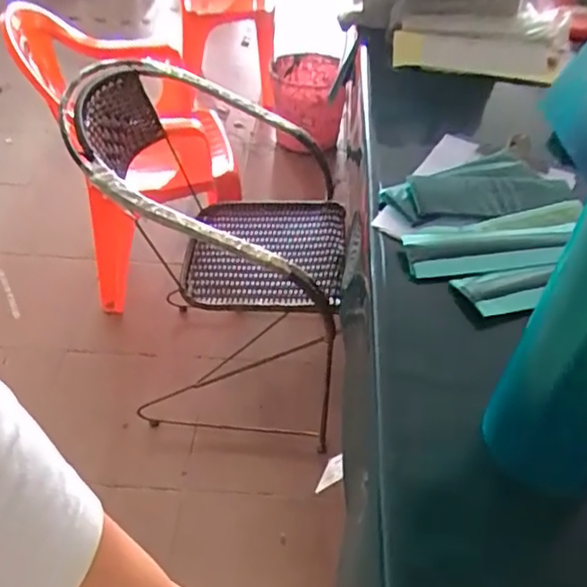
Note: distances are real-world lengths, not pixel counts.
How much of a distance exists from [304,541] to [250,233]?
2.541 feet

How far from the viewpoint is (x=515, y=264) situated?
793 millimetres

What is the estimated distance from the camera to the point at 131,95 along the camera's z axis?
4.563 feet

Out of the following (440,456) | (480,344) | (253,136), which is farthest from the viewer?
(253,136)

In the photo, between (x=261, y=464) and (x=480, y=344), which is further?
(x=261, y=464)

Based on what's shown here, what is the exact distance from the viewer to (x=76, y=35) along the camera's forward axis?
71.07 inches

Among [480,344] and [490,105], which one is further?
[490,105]

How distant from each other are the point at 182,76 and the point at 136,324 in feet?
2.46

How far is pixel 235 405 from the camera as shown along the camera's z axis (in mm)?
1538

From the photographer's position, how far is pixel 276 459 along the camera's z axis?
145.4 cm

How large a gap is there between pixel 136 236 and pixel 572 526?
149.6 centimetres

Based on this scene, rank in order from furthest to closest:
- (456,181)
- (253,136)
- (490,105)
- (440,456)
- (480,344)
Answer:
(253,136) > (490,105) > (456,181) > (480,344) > (440,456)

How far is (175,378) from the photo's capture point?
1.72 metres

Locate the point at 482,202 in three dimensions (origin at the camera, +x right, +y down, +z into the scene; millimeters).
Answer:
(275, -132, 887)

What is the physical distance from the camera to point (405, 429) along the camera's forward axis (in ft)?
2.07

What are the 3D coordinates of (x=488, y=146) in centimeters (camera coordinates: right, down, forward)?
(33.9, -25.7, 106.2)

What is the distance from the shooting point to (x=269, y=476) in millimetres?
1427

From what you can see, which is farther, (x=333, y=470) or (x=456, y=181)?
(x=333, y=470)

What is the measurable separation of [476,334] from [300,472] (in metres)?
0.79

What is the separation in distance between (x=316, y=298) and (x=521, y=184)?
0.45 m

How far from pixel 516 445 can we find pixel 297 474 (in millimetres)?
898

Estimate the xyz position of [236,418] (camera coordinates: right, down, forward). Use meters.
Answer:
(-0.142, 0.313, 1.525)

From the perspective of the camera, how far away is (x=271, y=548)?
4.262 ft
